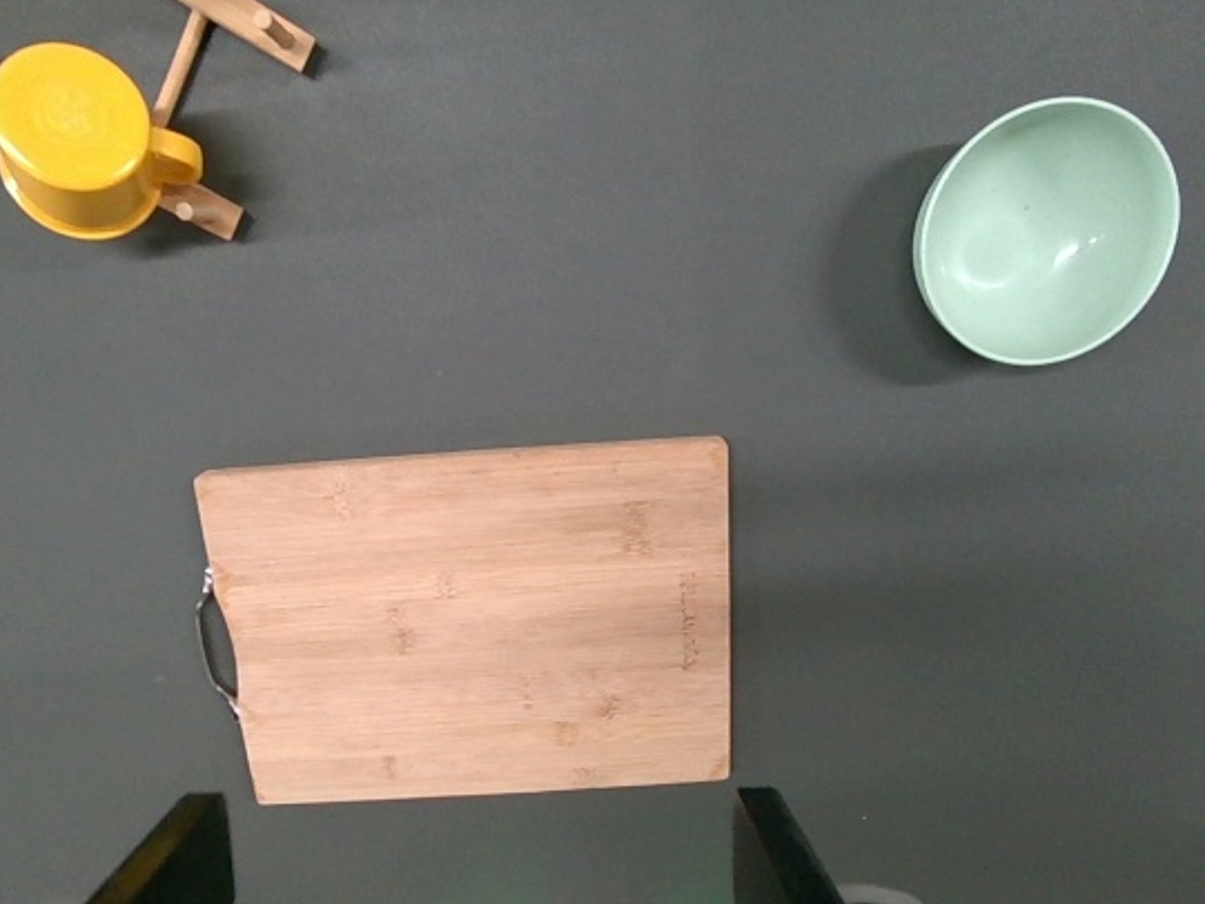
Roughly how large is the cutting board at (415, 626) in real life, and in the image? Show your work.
True size ≈ 32.4 cm
Edges: (232, 638), (728, 607)
Size in pixels = √((728 - 232)² + (638 - 607)²) = 497 px
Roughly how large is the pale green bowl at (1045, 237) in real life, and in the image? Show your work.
True size ≈ 13.0 cm
Edges: (965, 146), (1133, 314)
Size in pixels = √((1133 - 965)² + (314 - 146)²) = 238 px
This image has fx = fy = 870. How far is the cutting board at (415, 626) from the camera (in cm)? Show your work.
Depth = focal length · true size / size in pixels = 870 · 32.4 / 497 = 56.7 cm
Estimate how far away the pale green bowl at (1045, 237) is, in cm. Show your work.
Depth = focal length · true size / size in pixels = 870 · 13.0 / 238 = 47.5 cm
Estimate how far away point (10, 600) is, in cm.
57.0
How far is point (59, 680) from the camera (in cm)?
58.6
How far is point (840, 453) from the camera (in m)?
0.54
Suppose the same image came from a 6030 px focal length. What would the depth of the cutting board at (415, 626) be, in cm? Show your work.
Depth = focal length · true size / size in pixels = 6030 · 32.4 / 497 = 393.1 cm
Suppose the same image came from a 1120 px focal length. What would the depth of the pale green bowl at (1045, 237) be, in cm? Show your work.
Depth = focal length · true size / size in pixels = 1120 · 13.0 / 238 = 61.2 cm
